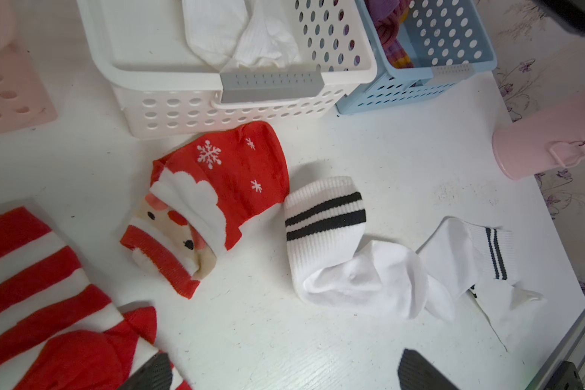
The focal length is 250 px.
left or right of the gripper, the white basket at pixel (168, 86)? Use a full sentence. To line up with the white basket at pixel (168, 86), the gripper must shift left.
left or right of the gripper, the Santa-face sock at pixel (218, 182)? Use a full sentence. To line up with the Santa-face sock at pixel (218, 182), the gripper must shift left.
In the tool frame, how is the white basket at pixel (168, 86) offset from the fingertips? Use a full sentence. In the end effector's frame, the offset from the fingertips to the white basket at pixel (168, 86) is 6.8 centimetres to the left, 8.7 centimetres up and 9.9 centimetres forward.
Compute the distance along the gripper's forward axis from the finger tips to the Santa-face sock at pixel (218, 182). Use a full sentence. For the fingertips to be even with the Santa-face sock at pixel (218, 182), the arm must advance 14.7 centimetres.
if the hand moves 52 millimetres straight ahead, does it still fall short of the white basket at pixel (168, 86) Yes
